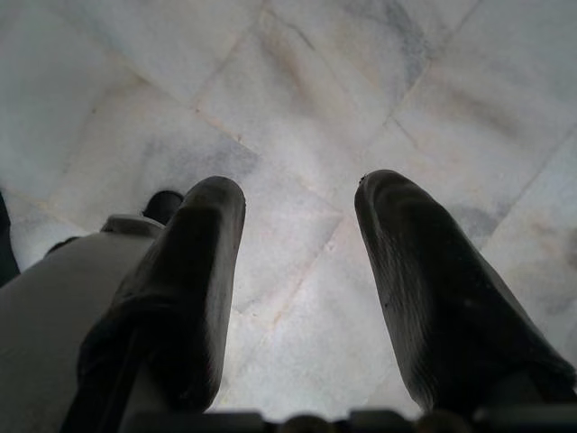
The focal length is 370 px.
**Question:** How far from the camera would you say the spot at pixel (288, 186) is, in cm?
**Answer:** around 65.4 cm

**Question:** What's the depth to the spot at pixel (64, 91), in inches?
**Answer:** around 22.4 in

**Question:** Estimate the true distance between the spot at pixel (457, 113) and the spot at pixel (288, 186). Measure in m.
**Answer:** around 0.363 m

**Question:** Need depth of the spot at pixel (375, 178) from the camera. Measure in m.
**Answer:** around 0.092 m

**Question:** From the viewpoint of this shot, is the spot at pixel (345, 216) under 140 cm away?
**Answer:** yes

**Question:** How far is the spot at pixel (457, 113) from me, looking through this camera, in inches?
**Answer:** around 27.7 in

